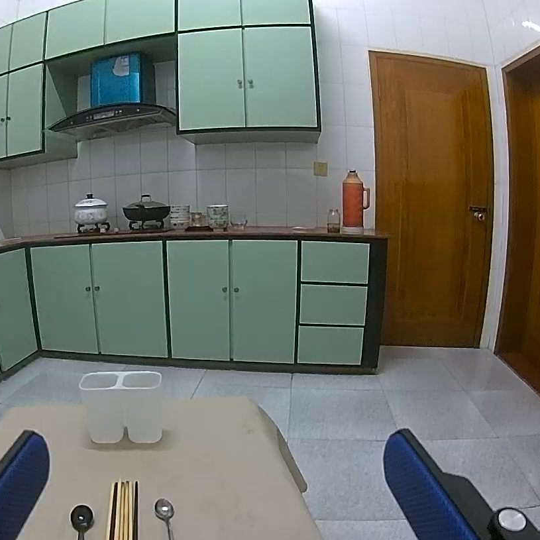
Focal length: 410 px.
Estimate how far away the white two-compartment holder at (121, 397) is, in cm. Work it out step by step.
Real size: about 14.9 cm
Opposite edges: (84, 408), (163, 406)
Size in pixels = sqrt((163 - 84)^2 + (408 - 406)^2) = 79 px
Distance = focal length * real size / size in pixels = 410 * 14.9 / 79 = 77.3 cm
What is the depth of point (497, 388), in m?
1.920
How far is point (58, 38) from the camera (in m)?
2.034
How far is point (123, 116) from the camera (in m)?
2.133
